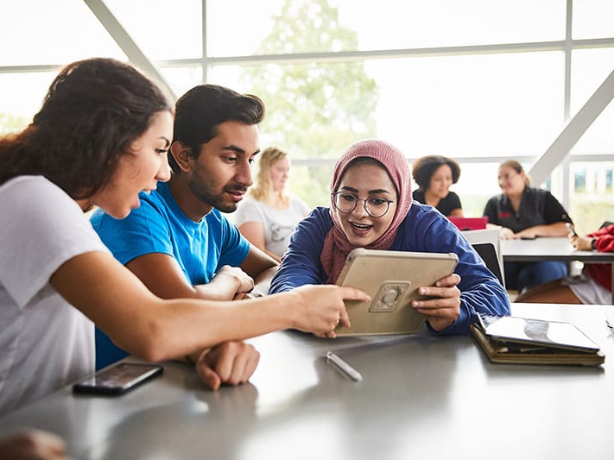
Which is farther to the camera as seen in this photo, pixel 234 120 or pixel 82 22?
pixel 82 22

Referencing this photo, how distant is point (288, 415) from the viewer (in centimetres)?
101

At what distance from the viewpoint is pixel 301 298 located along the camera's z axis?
127 centimetres

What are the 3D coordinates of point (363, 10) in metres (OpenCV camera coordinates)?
(0.58, -2.25, 6.59)

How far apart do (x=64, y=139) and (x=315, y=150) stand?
221 inches

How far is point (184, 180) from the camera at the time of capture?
6.55ft

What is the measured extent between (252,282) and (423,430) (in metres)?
1.14

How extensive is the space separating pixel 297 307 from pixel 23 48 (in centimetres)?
694

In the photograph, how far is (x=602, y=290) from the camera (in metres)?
4.26

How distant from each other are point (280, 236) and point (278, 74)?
109 inches

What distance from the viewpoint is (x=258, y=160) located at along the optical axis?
16.9ft

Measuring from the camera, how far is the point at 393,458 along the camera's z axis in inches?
33.5

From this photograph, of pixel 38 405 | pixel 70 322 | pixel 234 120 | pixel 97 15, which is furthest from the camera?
pixel 97 15

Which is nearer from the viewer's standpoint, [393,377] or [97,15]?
[393,377]

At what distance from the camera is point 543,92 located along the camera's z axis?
249 inches

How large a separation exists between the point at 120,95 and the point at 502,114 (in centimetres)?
571

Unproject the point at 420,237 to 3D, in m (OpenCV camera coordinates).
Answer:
(0.34, 0.02, 1.93)

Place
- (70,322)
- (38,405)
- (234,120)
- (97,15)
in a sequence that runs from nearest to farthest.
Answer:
1. (38,405)
2. (70,322)
3. (234,120)
4. (97,15)

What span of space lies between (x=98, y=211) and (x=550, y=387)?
124 cm

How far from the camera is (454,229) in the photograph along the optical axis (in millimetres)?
1948

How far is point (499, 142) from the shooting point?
254 inches

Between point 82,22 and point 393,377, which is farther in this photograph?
point 82,22

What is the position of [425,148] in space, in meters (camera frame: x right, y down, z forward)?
(1.22, -0.83, 6.62)
